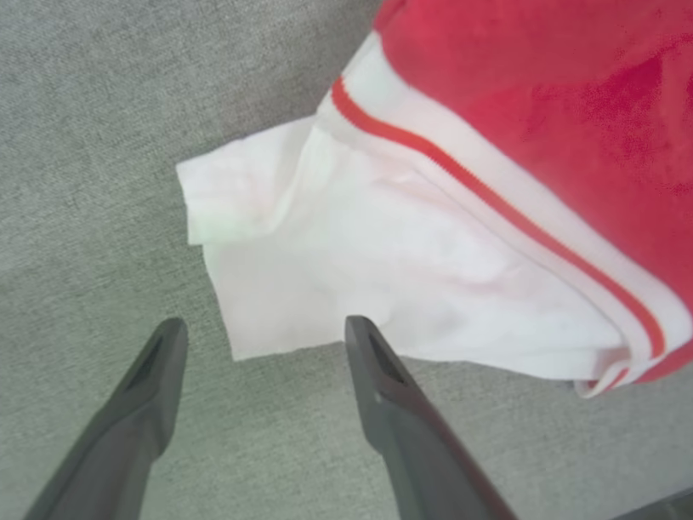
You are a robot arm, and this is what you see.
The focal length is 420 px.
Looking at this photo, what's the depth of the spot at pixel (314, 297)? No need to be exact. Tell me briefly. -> The depth is 13 centimetres.
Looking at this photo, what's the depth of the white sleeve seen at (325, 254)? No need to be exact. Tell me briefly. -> The depth is 13 centimetres.
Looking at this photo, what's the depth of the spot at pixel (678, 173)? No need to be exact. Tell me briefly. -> The depth is 13 centimetres.
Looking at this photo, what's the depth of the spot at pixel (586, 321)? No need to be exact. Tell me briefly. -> The depth is 13 centimetres.
